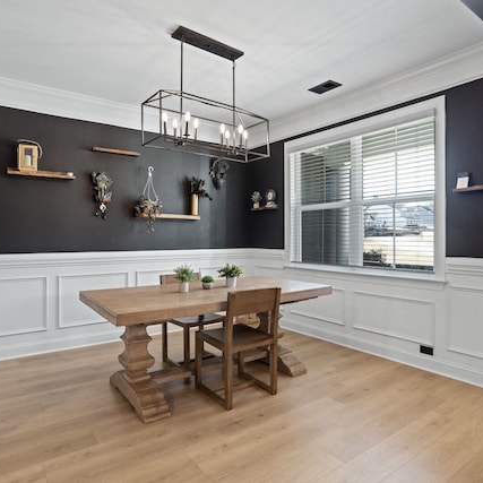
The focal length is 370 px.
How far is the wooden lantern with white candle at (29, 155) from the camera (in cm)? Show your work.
Endpoints: (29, 140), (29, 171)
Real size ≈ 31.2 cm
Size in the image = 171 - 140 = 31 px
Distance = focal length * real size / size in the image = 370 * 31.2 / 31 = 372.4 cm
